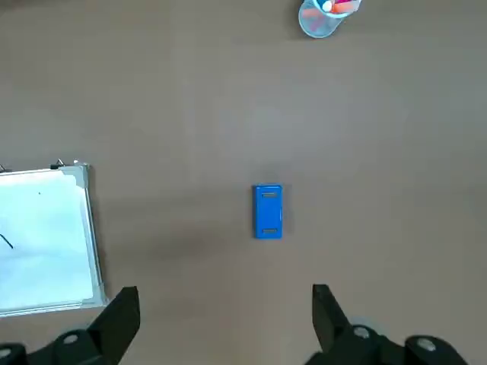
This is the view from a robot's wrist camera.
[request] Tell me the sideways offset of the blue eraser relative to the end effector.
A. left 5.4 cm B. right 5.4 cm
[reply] B
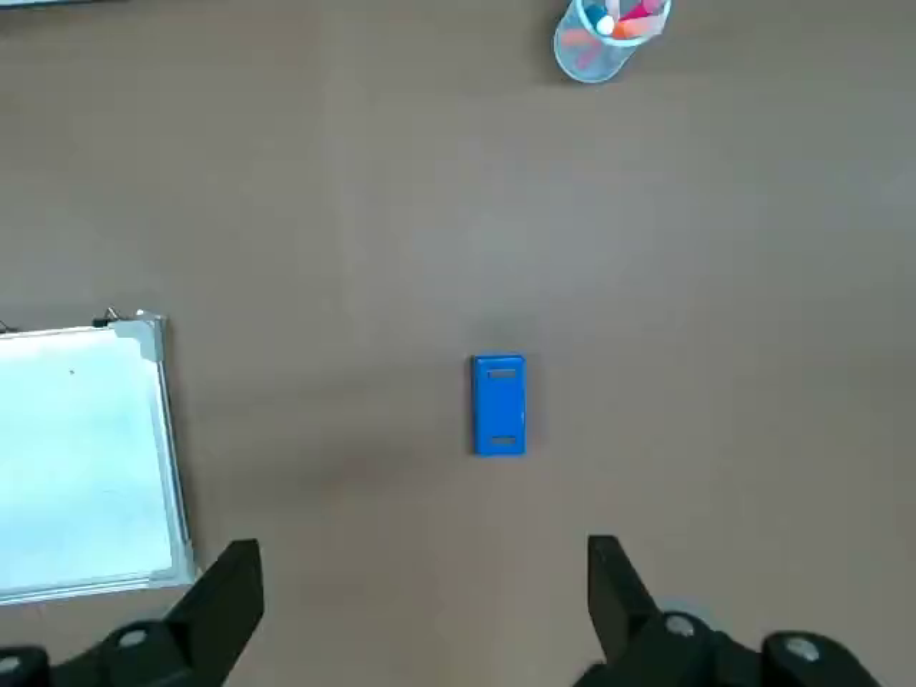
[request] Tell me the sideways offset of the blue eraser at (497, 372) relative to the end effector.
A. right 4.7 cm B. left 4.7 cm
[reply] A
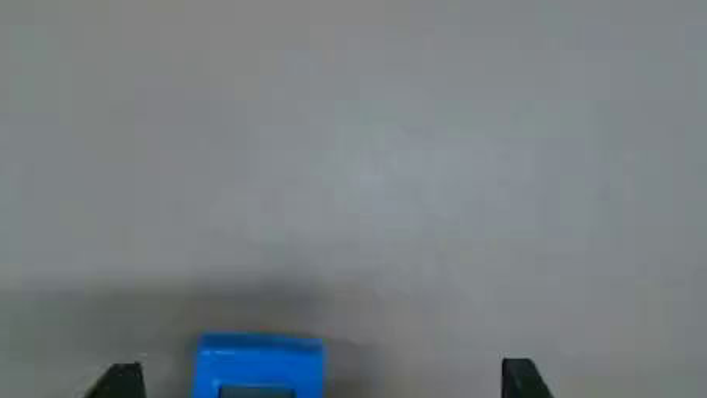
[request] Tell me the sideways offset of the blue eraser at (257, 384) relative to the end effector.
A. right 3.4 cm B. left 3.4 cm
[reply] B
